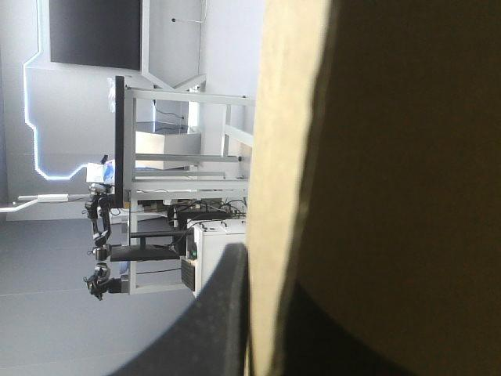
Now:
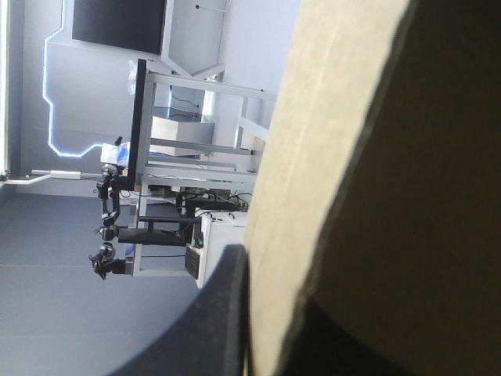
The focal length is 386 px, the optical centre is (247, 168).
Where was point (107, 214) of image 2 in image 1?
[98, 234]
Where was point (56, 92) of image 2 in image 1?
[39, 116]
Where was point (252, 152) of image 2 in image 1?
[240, 158]
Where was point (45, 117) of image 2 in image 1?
[30, 142]
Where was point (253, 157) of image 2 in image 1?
[241, 164]
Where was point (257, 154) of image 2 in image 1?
[245, 160]
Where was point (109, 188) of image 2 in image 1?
[98, 207]
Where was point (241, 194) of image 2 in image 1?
[232, 201]
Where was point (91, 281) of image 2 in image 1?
[88, 303]
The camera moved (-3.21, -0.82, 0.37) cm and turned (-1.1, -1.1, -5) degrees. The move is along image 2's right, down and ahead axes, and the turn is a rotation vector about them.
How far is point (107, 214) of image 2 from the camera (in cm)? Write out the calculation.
In image 1: (98, 234)
Lens distortion: small
With the camera's turn undone = (98, 234) rotated by (1.1, 1.1, 5) degrees = (102, 213)
Parallax in x = 102 − 107 = -5 px, too small to triangulate
Estimated depth ≈ 276.9 cm
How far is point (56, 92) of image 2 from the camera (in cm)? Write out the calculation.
In image 1: (39, 116)
Lens distortion: small
With the camera's turn undone = (39, 116) rotated by (1.1, 1.1, 5) degrees = (53, 91)
Parallax in x = 53 − 56 = -3 px, too small to triangulate
Estimated depth ≈ 448.9 cm
